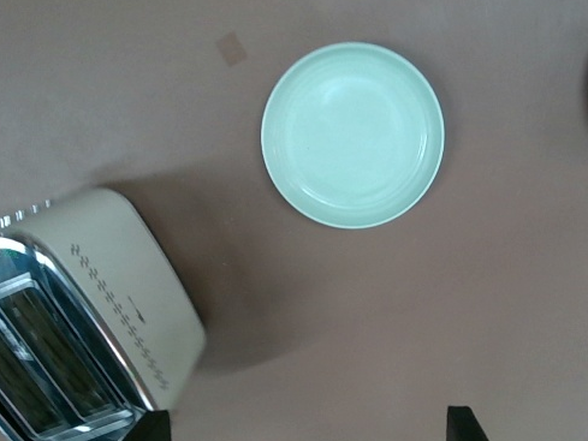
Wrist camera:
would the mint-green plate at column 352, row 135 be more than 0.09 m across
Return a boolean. True
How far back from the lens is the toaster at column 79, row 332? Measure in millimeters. I'd say 410 mm.
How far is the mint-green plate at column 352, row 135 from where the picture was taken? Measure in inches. I'd say 20.5 in.
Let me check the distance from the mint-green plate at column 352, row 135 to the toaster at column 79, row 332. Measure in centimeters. 33.4 cm or so.
